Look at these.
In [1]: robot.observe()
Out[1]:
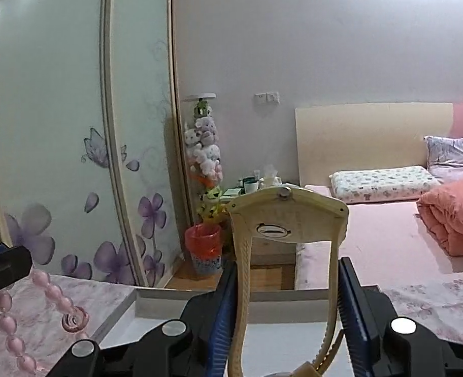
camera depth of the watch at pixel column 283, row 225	12 cm
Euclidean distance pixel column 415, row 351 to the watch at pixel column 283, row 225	7 cm
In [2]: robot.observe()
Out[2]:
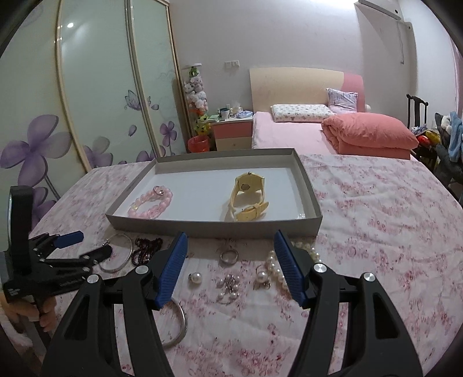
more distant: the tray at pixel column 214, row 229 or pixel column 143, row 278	the tray at pixel column 214, row 229
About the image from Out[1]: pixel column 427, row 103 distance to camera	184 cm
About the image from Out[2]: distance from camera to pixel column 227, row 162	38 cm
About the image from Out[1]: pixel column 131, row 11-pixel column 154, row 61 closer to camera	pixel column 131, row 11
